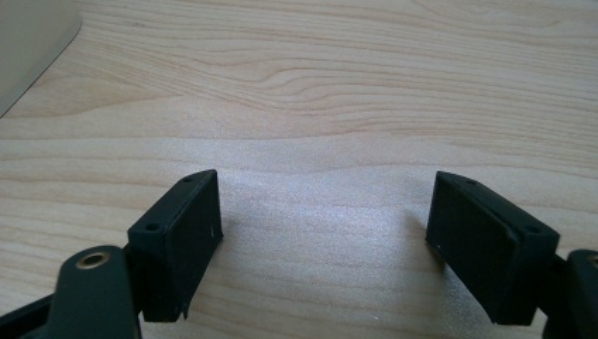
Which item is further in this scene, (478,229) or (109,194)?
(109,194)

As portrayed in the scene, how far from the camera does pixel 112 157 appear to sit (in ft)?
0.39

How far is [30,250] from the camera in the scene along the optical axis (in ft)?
0.33

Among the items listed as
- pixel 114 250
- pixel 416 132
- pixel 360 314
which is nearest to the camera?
pixel 114 250

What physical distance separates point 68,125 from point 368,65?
13.4 cm

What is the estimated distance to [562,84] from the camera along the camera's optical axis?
139mm

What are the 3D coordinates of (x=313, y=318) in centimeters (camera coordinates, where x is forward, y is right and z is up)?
(9.1, 0.5, -4.4)

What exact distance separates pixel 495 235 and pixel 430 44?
0.12 meters

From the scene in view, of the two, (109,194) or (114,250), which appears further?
(109,194)

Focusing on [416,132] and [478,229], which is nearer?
[478,229]

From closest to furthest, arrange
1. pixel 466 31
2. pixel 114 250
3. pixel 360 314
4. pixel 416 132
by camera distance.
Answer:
pixel 114 250 < pixel 360 314 < pixel 416 132 < pixel 466 31

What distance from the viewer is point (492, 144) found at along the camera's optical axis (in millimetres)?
122

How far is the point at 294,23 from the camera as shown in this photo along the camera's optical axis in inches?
6.33

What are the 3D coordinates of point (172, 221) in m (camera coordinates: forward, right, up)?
(0.063, -0.026, -0.011)

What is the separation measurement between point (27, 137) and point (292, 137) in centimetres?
10.7

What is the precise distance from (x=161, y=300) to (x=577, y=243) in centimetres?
12.9

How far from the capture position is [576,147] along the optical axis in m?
0.12

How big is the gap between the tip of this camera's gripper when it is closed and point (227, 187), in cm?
3.5

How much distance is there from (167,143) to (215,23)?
0.253 ft

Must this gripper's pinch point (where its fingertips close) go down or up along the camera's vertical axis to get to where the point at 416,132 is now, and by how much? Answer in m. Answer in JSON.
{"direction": "up", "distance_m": 0.022}

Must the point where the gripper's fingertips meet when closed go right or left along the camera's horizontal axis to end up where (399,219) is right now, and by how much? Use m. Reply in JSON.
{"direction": "right", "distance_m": 0.026}

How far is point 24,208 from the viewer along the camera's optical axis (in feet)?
0.35

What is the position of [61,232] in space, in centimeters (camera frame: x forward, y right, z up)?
(10.4, -8.1, -2.2)

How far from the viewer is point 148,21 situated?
16.1 centimetres

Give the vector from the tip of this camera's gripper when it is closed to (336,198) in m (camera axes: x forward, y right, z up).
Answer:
(-0.002, 0.005, -0.004)

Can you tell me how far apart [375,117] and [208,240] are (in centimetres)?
8.5

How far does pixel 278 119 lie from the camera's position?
0.421 ft
